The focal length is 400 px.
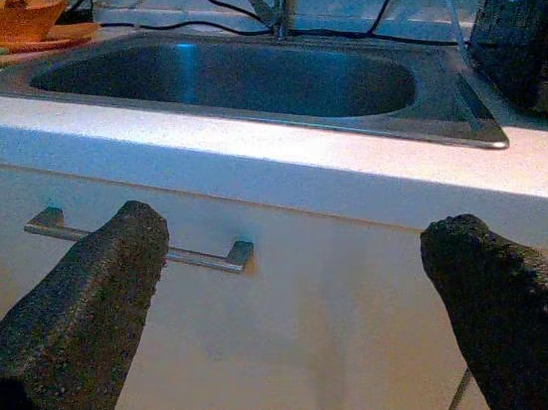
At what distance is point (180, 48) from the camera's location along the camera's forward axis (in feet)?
2.214

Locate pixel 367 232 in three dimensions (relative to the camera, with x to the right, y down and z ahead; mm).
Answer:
(62, 19, 267)

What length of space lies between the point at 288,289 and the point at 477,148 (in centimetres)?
17.1

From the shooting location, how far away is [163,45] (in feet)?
2.204

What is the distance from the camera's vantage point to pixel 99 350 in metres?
0.066

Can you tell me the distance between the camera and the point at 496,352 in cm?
7.7

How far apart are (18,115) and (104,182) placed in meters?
0.099

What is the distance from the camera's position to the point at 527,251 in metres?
0.077

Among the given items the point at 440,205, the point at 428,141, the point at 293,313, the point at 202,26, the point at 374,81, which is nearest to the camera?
the point at 440,205

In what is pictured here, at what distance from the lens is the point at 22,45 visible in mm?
573

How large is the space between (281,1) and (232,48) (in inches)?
4.56

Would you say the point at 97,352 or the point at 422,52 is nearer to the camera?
the point at 97,352

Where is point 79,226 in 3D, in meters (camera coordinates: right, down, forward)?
(-0.167, 0.019, 0.339)

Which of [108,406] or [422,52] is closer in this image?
[108,406]

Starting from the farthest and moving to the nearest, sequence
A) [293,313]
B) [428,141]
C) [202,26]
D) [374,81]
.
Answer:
1. [202,26]
2. [374,81]
3. [293,313]
4. [428,141]

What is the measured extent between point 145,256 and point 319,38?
0.698 metres

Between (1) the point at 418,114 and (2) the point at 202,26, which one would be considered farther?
(2) the point at 202,26

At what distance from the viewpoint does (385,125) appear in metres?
0.307

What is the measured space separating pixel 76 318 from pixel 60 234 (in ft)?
0.986

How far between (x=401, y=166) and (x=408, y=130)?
0.063 m

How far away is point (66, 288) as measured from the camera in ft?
0.216

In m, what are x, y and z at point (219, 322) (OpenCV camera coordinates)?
(-0.049, 0.106, 0.360)

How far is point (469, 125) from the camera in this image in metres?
0.308
